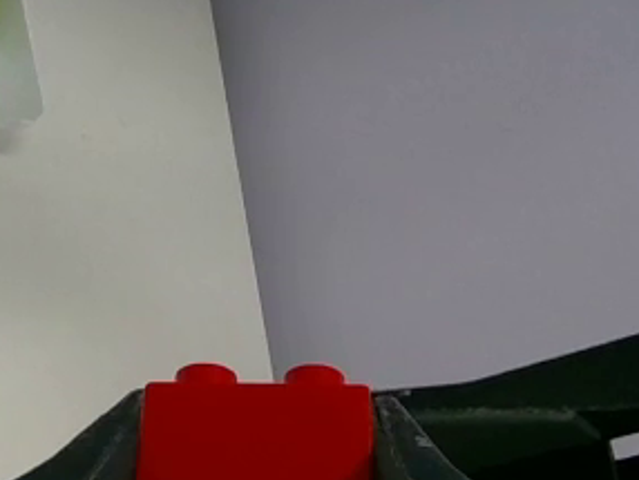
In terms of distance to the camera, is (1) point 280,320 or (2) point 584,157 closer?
(2) point 584,157

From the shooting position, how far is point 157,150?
27.55 inches

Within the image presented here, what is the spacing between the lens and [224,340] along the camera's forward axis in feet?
2.403

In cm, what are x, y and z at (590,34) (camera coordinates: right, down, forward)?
(22.9, -17.3, 76.2)

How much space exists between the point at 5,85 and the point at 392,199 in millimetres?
392

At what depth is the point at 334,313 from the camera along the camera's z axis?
2.737ft

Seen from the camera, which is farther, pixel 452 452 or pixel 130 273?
pixel 130 273

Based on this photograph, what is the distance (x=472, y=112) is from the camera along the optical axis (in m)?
0.796

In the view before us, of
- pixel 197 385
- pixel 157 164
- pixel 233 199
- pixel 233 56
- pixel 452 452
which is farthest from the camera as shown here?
pixel 233 56

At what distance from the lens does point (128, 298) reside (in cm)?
62.0

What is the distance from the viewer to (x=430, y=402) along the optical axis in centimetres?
18.4

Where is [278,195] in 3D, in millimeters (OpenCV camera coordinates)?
(-41, -42, 860)

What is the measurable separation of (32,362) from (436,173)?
16.69 inches

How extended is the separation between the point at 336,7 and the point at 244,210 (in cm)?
21.2

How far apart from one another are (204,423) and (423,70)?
731 mm

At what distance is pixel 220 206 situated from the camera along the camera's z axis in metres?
0.773

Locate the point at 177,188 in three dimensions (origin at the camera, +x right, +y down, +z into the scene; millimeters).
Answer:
(-116, -41, 713)

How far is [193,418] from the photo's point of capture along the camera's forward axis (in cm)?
11.4

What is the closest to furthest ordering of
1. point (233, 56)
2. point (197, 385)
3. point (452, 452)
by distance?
point (197, 385) → point (452, 452) → point (233, 56)

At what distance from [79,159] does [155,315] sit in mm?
128

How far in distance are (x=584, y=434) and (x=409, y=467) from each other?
0.103 meters

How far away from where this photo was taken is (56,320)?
54.3 cm
